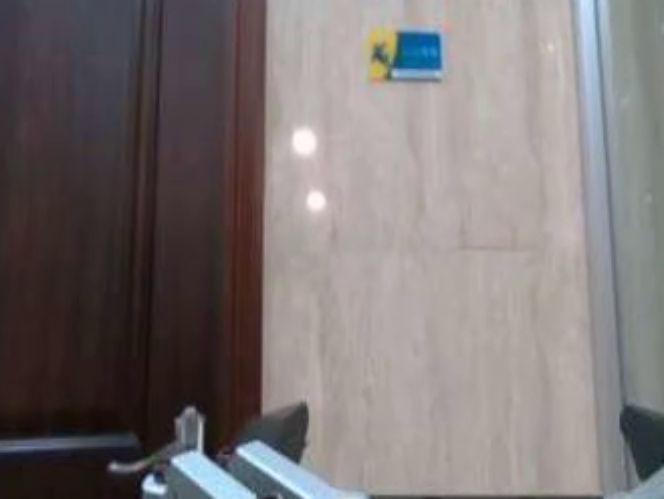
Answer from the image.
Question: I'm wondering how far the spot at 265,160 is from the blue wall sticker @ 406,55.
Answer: 252 mm

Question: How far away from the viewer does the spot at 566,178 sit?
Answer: 1004 mm

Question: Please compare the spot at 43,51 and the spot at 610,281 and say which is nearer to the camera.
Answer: the spot at 610,281

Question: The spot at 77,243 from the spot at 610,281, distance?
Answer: 816 mm

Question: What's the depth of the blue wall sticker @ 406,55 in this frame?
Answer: 1033 mm

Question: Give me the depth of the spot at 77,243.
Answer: 1088 mm

